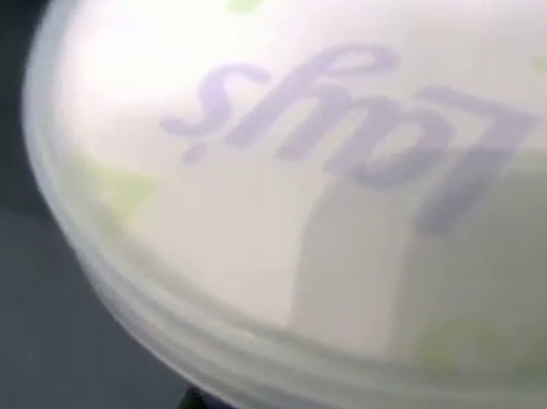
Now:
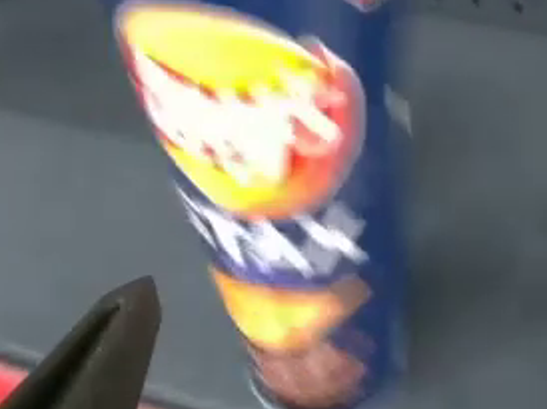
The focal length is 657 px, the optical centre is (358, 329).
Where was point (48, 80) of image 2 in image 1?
[22, 159]
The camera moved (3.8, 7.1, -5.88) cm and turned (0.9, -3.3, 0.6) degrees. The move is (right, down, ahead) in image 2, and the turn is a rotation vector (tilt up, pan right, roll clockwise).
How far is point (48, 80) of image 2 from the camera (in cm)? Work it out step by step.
Match in image 1: (22, 159)
Lens distortion: small
Without the rotation = (22, 159) rotated by (-0.9, 3.3, -0.6) degrees = (68, 178)
Disparity in y = 178 − 80 = 98 px
Pixels from centre = 178 − 329 = -151 px
Depth = (focal length × move down − pixels from centre × move ahead) ÷ disparity = (657 × 7.1 − (-151) × (-5.88)) ÷ 98 = (4664.7 − 887.88) ÷ 98 = 3776.82 ÷ 98 = 38.5 cm
